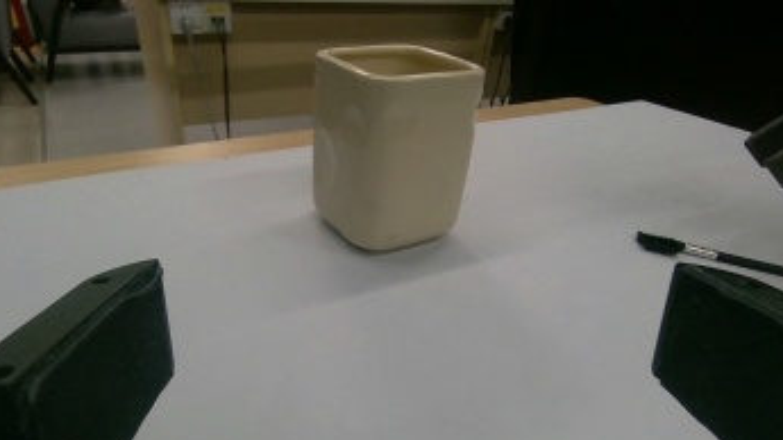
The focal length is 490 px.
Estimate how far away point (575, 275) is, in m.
0.305
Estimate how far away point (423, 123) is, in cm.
26.5
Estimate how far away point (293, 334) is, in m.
0.244
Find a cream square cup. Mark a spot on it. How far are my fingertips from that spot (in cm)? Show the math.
Where the fingertips would meet: at (405, 300), depth ~ 11.2 cm
Cream square cup: at (396, 91), depth ~ 24.8 cm
Ahead = object depth - fingertip depth = 24.8 - 11.2 = 13.6 cm
Right of the fingertips ~ 0.8 cm
Down from the fingertips ~ -9.7 cm
Distance = sqrt(ahead**2 + right**2 + down**2) = sqrt(13.6**2 + 0.8**2 + (-9.7)**2) = 16.7 cm
